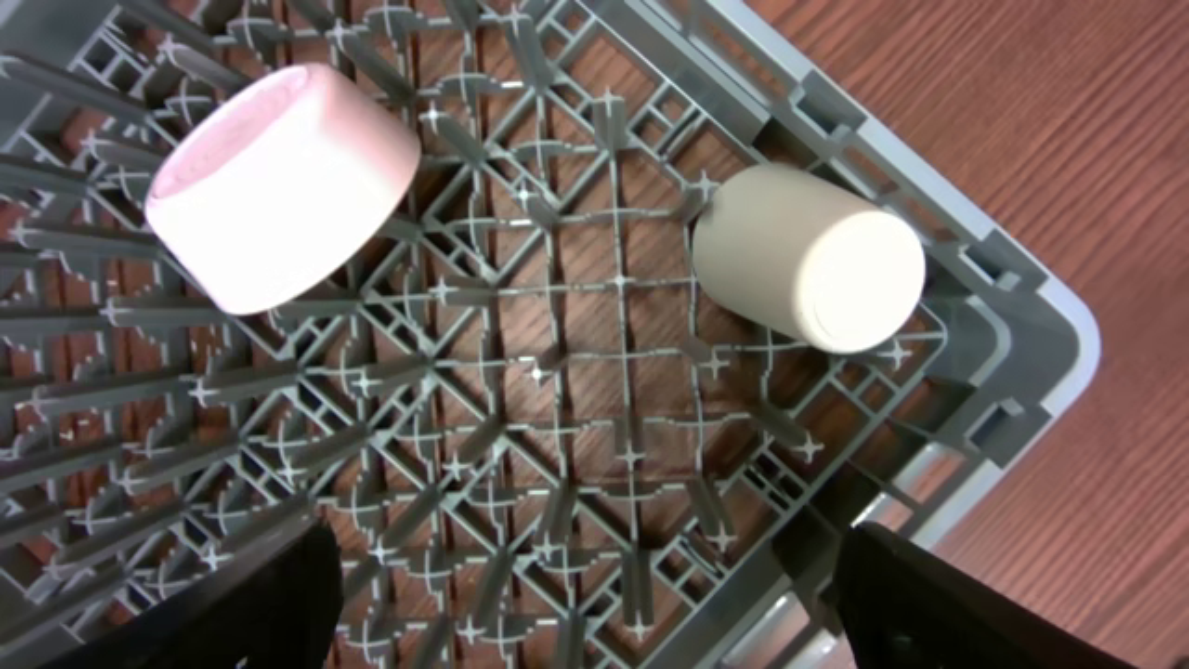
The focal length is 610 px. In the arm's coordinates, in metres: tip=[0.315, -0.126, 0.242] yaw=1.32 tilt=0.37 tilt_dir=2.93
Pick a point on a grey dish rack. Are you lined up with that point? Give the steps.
Grey dish rack: pixel (311, 381)
Spot straight below the gripper: (598, 370)
Error right in the image ~ -0.162 m
Error up in the image ~ -0.007 m
Image right, in the arm's axes = (cos(yaw), sin(yaw)) = (cos(1.32), sin(1.32)) = (0.248, 0.969)
Image up, in the arm's axes = (-sin(yaw), cos(yaw)) = (-0.969, 0.248)
Move = error right * image right + error up * image up = -0.162 * (0.248, 0.969) + (-0.007) * (-0.969, 0.248) = (-0.033, -0.159) m
Target = tip + move = (0.315, -0.126) + (-0.033, -0.159) = (0.282, -0.285) m
Distance to move = sqrt((-0.033)**2 + (-0.159)**2) = 0.162 m
Lined up (within 0.02 m)? 0.162 >= 0.02, so no
